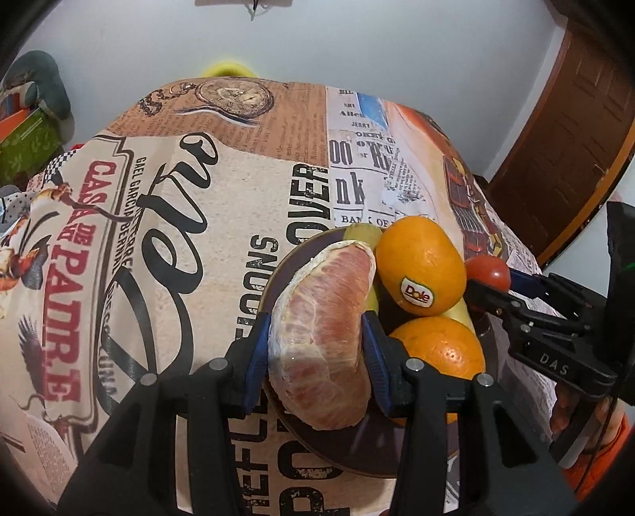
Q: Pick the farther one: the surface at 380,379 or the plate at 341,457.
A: The plate at 341,457
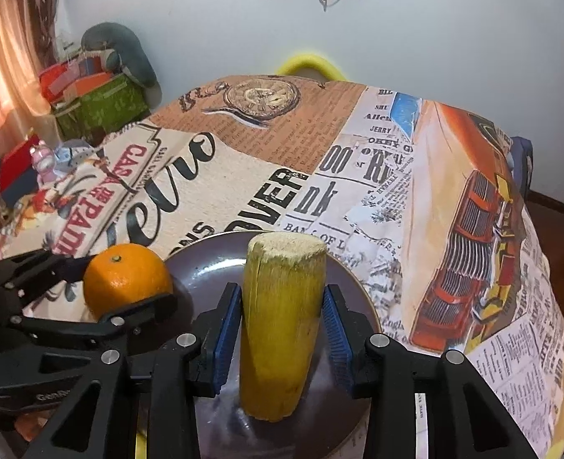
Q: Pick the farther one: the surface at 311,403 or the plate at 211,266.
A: The plate at 211,266
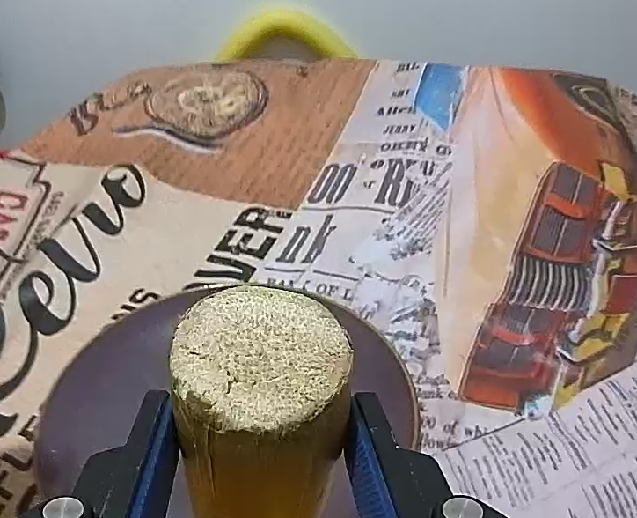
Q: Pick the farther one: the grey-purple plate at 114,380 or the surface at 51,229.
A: The surface at 51,229
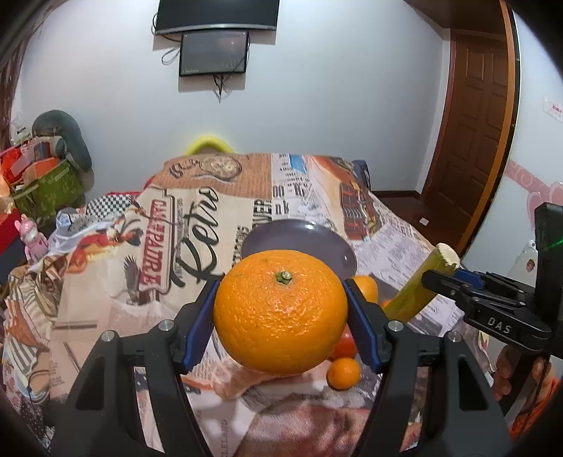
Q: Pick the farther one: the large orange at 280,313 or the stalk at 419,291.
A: The stalk
